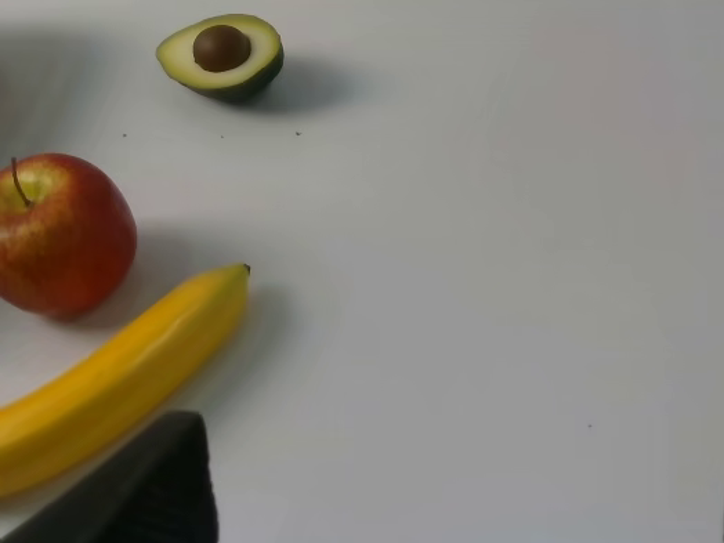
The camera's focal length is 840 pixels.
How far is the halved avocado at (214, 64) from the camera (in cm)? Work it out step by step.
True span ~ 7.2 cm
Edge pixels: (178, 81), (278, 35)
Span in pixels = sqrt((278 - 178)**2 + (81 - 35)**2) = 110 px
Distance from the camera = focal length * true span / span in pixels = 840 * 7.2 / 110 = 55.0 cm
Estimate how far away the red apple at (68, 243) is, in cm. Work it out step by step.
True span ~ 8.5 cm
Edge pixels: (68, 155), (68, 318)
Span in pixels = 318 - 155 = 163 px
Distance from the camera = focal length * true span / span in pixels = 840 * 8.5 / 163 = 43.8 cm
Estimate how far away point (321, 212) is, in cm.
50.2
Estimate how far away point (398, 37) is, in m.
0.614
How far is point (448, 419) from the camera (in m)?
0.411
